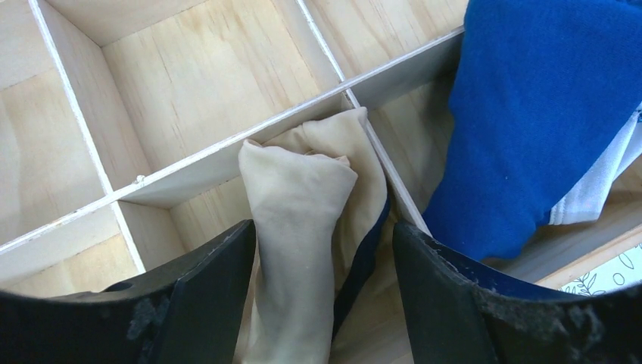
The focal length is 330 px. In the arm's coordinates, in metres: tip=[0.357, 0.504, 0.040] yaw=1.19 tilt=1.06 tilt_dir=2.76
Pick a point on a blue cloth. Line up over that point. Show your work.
Blue cloth: at (546, 94)
Going straight down, the gripper lands at: (322, 226)
Error right in the image: about 0.080 m
Error up in the image: about 0.043 m
Image right, in the arm's axes = (cos(yaw), sin(yaw)) = (cos(1.19), sin(1.19)) = (0.372, 0.928)
Image up, in the arm's axes = (-sin(yaw), cos(yaw)) = (-0.928, 0.372)
Move = error right * image right + error up * image up = 0.080 * (0.372, 0.928) + 0.043 * (-0.928, 0.372) = (-0.010, 0.090) m
Target = tip + move = (0.357, 0.504) + (-0.010, 0.090) = (0.347, 0.594) m
Length of the move = sqrt((-0.010)^2 + 0.090^2) = 0.091 m
Lined up already (within 0.02 m)? 0.091 >= 0.02, so no
